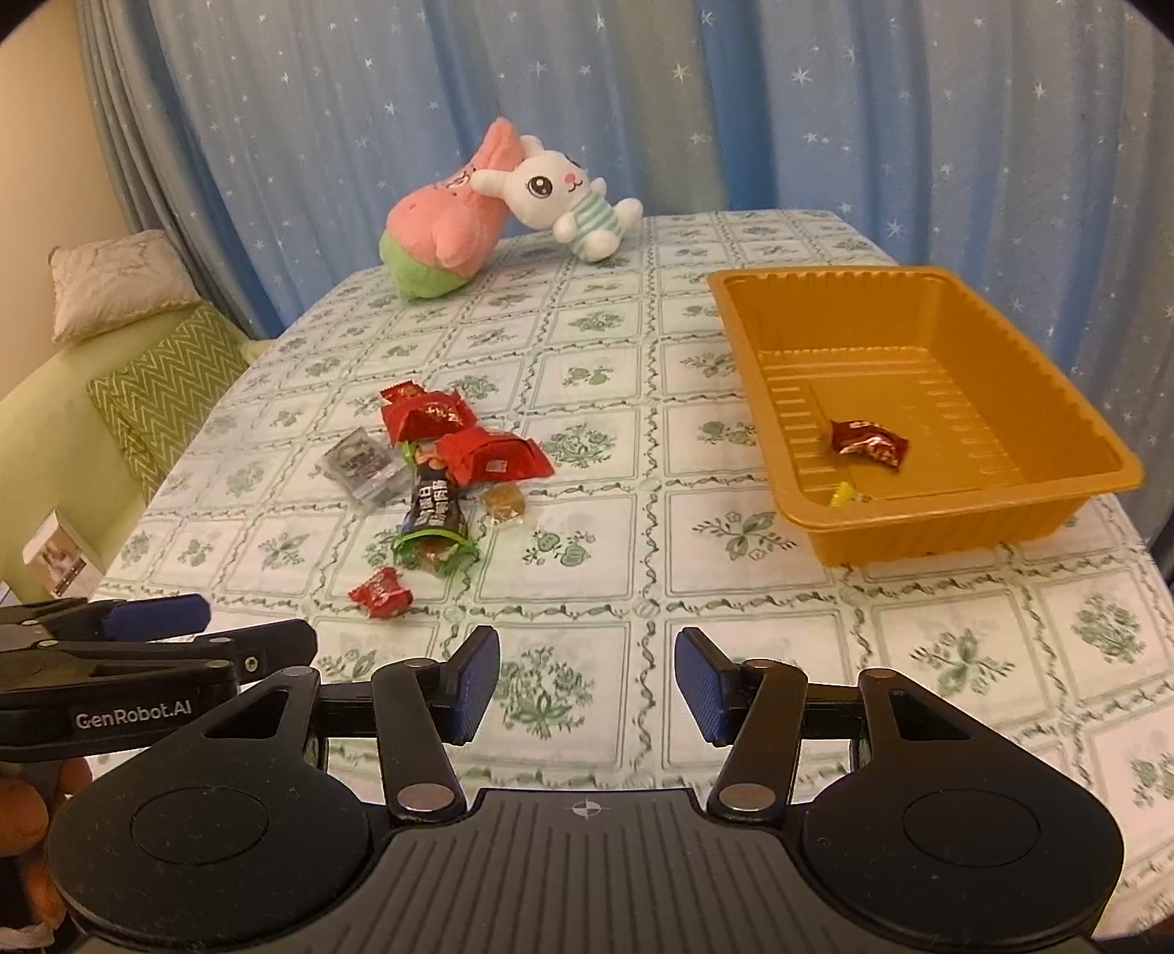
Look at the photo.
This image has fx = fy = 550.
To sit in the horizontal centre of the image, should the orange plastic tray at (902, 349) move right or left?
left
Which direction, right or left, would a robot push the dark red candy packet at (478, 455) to get it to the orange plastic tray at (902, 349)?
right
Is the dark red candy packet under 6 cm wide?
yep
